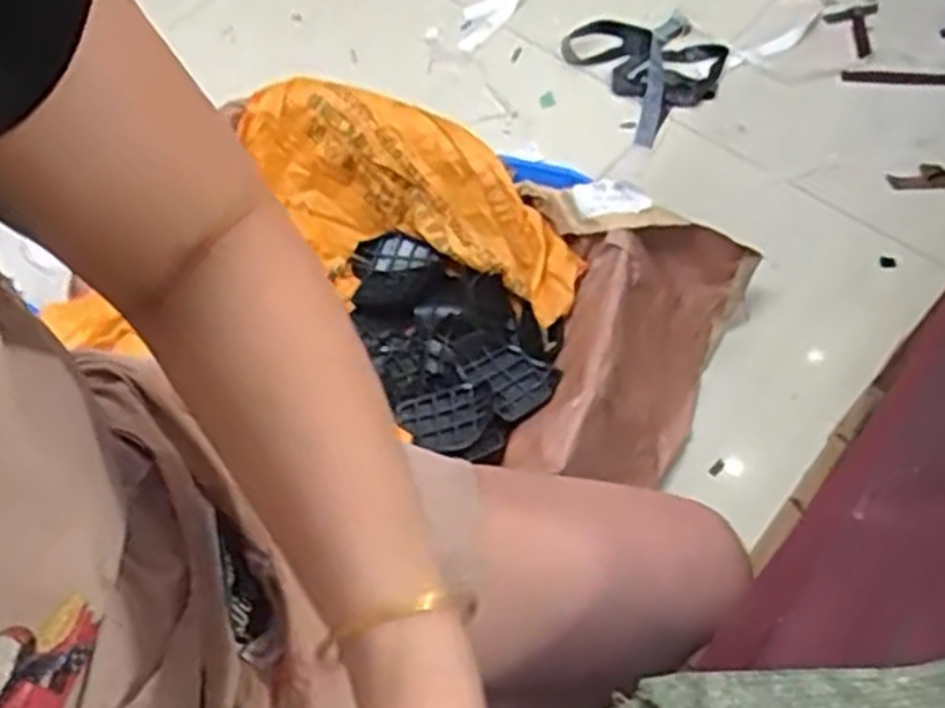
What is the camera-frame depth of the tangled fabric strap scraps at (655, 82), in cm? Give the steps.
Opposite edges: (563, 38), (654, 143)
True size across the line of sight ≈ 23.7 cm
Size in the image = √((654 - 563)² + (143 - 38)²) = 139 px
Focal length ≈ 870 px
Depth = focal length × true size / size in the image = 870 × 23.7 / 139 = 148.3 cm
